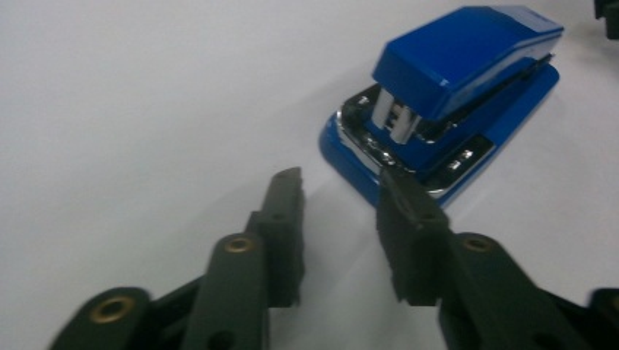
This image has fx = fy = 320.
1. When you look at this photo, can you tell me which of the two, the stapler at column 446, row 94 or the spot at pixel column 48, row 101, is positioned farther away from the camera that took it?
the spot at pixel column 48, row 101
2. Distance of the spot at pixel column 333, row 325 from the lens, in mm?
approximately 97 millimeters
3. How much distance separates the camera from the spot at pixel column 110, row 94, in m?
approximately 0.137 meters
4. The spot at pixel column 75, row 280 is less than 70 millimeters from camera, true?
no
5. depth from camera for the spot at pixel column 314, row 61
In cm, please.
approximately 16.5 centimeters
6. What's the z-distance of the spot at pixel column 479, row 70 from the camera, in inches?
approximately 3.5 inches
